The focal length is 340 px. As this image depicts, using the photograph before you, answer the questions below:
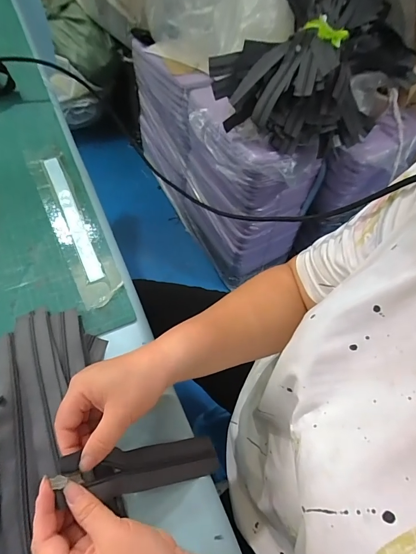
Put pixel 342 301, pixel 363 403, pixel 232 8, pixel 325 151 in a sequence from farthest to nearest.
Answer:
pixel 325 151
pixel 232 8
pixel 342 301
pixel 363 403

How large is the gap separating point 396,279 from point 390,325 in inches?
1.29

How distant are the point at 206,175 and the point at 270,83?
1.051ft

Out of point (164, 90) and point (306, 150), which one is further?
point (164, 90)

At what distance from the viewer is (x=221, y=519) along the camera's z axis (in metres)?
0.310

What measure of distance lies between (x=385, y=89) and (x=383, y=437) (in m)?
0.991

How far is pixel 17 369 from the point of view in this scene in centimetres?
35.0

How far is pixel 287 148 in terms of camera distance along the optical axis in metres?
0.900

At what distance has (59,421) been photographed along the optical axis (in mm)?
274

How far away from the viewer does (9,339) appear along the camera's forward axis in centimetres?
36.7

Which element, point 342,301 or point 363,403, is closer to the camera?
point 363,403

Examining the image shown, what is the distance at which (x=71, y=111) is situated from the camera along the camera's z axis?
1437 millimetres

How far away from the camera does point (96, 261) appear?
0.428 m

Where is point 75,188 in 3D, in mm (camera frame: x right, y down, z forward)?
(-189, -121, 491)

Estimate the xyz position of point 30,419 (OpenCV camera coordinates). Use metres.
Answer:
(-0.181, 0.146, 0.324)

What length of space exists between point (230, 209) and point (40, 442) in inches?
33.88

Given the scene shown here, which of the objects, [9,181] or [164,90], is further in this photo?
[164,90]

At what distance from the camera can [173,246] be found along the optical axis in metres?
1.346

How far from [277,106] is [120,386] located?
77.9 cm

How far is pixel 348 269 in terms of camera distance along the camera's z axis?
0.310m

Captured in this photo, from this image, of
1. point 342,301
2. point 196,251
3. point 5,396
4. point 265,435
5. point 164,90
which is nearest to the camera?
point 342,301

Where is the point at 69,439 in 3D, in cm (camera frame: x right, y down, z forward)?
(-11.9, 14.0, 27.2)

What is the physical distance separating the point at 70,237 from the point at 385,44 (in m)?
0.906
